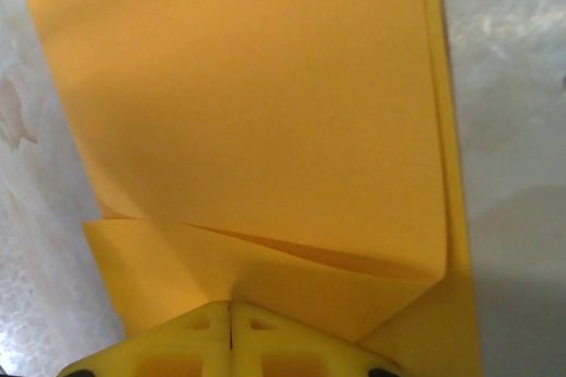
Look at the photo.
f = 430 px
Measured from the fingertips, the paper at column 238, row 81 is 2.1 in away.
